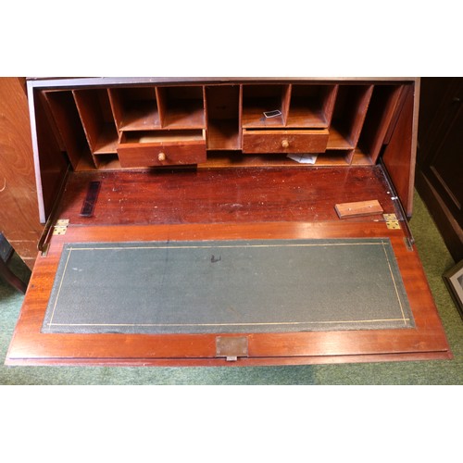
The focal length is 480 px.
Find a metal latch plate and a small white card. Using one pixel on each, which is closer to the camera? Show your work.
Metal latch plate: at (231, 347), depth ~ 96.1 cm
Small white card: at (303, 158), depth ~ 124.6 cm
Compare the depths: 96.1 < 124.6
Closer: metal latch plate
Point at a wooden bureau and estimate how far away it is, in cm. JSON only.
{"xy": [225, 196], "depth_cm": 117.8}
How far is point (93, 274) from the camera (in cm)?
104.5
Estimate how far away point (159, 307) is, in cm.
100.1
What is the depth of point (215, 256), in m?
1.070
